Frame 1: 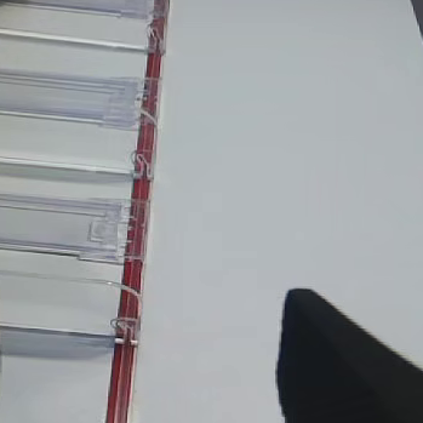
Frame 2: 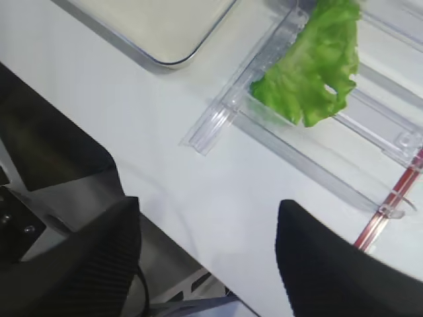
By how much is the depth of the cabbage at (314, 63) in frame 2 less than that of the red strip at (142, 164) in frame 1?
12.5 centimetres
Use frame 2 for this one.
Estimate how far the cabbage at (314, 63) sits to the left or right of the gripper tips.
right: 7.6 centimetres
